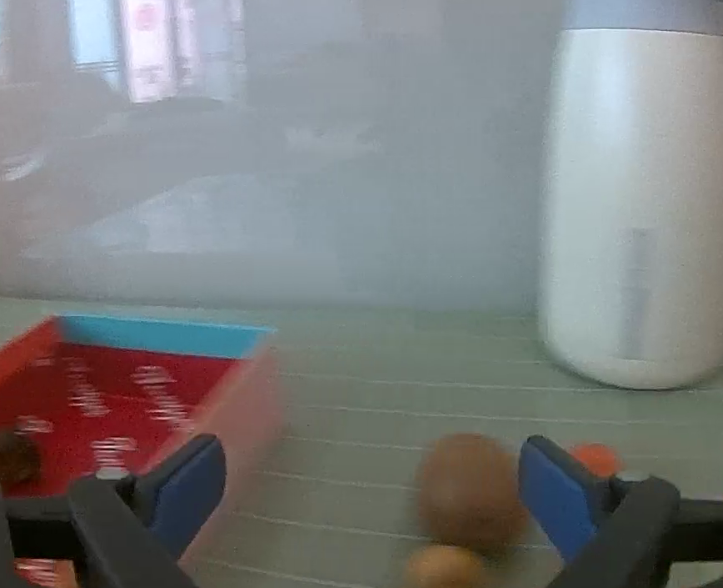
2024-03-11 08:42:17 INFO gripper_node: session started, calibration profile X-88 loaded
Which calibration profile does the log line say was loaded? The log says calibration profile X-88 was loaded.
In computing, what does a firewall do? Filters network traffic
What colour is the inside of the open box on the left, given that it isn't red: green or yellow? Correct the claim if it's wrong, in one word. Red
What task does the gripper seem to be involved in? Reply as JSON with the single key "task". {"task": "picking up small round objects near an open box"}
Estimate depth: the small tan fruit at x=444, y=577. approx. 20.9 cm
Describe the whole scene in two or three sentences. A two-fingered gripper with blue pads reaches over a grey-green surface marked with pale lines. An open box sits on the left, while a few rounded brown and orange objects lie near the right finger. A tall pale container stands at the back right in front of a shiny grey panel.
